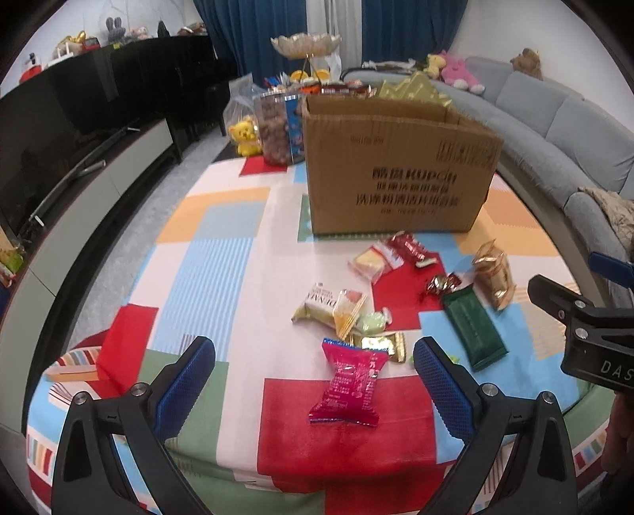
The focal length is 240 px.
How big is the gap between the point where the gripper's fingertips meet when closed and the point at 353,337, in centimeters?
10.0

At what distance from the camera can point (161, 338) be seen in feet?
0.753

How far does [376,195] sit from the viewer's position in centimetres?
25.6

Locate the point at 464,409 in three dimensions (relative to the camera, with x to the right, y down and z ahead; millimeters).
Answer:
(50, 46, 60)

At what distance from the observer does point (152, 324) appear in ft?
0.791

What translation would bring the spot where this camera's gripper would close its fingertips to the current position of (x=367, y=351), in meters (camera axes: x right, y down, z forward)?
(0.045, 0.035, 0.065)

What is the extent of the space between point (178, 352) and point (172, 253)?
0.159 metres

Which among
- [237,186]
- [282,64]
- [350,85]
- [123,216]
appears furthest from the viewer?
[282,64]

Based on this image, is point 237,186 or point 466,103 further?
point 466,103

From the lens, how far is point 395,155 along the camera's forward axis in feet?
0.705

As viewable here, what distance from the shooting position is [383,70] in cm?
149.8

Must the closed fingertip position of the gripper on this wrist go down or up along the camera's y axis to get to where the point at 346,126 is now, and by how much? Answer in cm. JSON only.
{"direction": "up", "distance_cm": 16.5}

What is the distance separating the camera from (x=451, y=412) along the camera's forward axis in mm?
67

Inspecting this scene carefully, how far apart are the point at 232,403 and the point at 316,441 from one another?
82mm

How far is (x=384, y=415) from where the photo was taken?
6.90 inches

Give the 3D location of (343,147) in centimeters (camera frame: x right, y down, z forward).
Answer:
(2.8, -11.6, 21.1)

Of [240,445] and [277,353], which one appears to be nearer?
[240,445]

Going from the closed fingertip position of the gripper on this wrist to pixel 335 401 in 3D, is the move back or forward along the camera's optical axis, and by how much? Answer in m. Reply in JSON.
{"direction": "forward", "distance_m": 0.034}

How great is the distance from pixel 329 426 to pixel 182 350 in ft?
0.549

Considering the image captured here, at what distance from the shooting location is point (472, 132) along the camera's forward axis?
18.3 centimetres

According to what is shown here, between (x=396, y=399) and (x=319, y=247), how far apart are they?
19.6 cm

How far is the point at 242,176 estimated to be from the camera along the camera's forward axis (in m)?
0.436

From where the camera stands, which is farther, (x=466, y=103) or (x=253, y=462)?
(x=466, y=103)

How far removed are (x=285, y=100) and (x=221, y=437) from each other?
47.2cm

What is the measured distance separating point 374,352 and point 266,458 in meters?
0.132

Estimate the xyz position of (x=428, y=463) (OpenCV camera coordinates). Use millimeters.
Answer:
(97, 165, 140)

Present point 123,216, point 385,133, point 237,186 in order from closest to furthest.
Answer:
point 385,133 < point 237,186 < point 123,216
